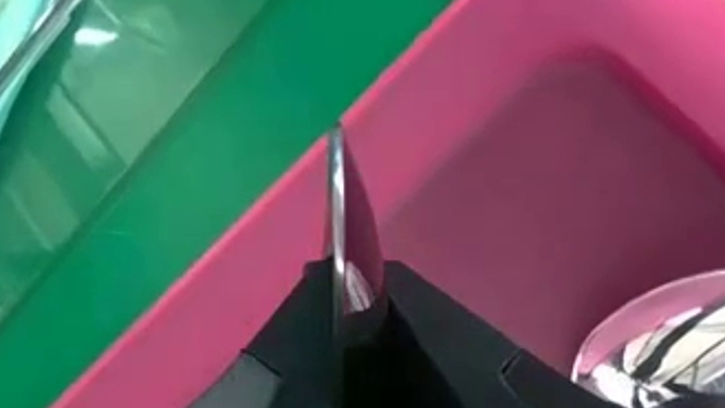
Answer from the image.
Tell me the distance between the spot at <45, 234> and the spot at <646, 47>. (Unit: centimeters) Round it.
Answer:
19 cm
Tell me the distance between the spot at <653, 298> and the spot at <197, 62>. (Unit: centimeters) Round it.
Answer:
15 cm
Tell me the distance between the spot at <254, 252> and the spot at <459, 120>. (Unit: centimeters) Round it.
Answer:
7 cm
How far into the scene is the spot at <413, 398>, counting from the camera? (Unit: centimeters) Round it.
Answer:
8 cm
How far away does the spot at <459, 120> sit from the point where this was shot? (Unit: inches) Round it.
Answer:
8 in
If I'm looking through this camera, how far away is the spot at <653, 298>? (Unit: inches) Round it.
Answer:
7 in
